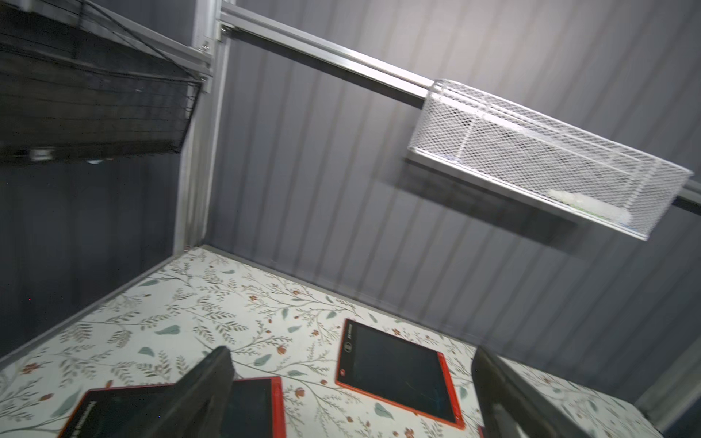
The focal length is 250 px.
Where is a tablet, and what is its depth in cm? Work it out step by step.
Position in the image: (390, 368)
Endpoints: (339, 351), (455, 393)
Span in pixels = sqrt((455 - 339)**2 + (393 - 351)**2) = 123 px
Real span ~ 22.3 cm
Depth = focal length * real span / span in pixels = 250 * 22.3 / 123 = 45.3 cm
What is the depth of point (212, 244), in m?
0.63
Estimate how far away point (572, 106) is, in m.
0.45
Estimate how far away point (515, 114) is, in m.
0.37
